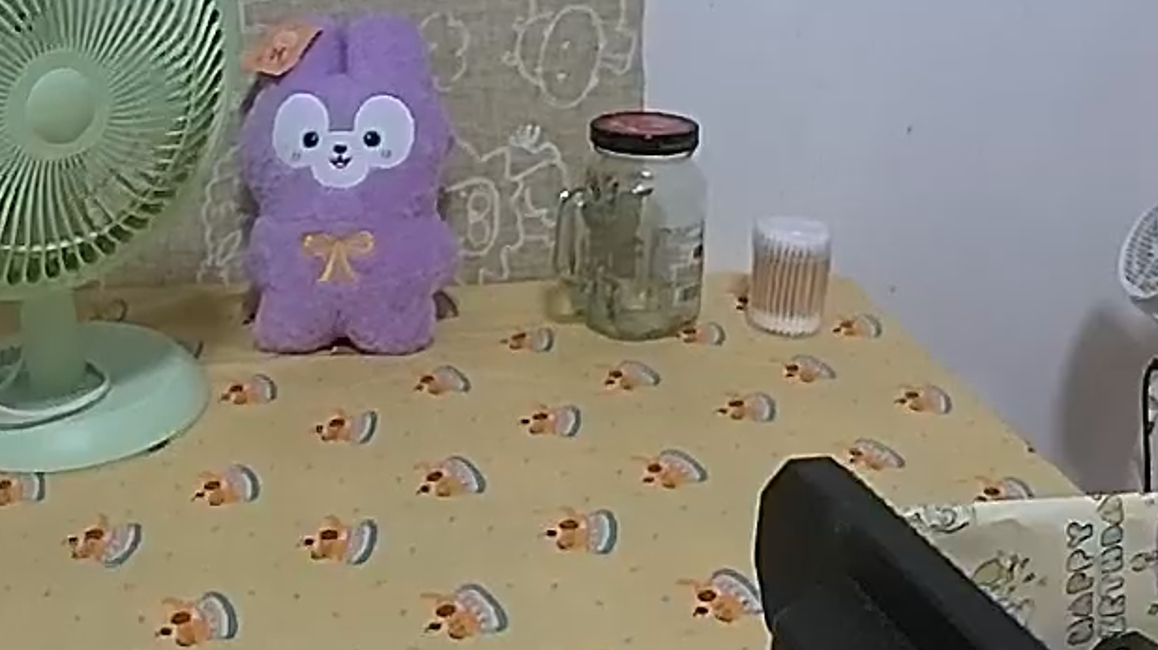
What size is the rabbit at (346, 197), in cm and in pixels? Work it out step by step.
Real span ≈ 22.2 cm
Edge pixels: (338, 19), (353, 350)
Span in the image = sqrt((353 - 338)^2 + (350 - 19)^2) = 331 px
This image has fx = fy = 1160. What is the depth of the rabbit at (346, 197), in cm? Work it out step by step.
Depth = focal length * real span / span in the image = 1160 * 22.2 / 331 = 77.8 cm
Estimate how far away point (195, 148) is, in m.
0.586
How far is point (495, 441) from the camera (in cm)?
63.9
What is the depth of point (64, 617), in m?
0.487
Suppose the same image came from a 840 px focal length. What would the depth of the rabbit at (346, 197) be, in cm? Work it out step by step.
Depth = focal length * real span / span in the image = 840 * 22.2 / 331 = 56.3 cm
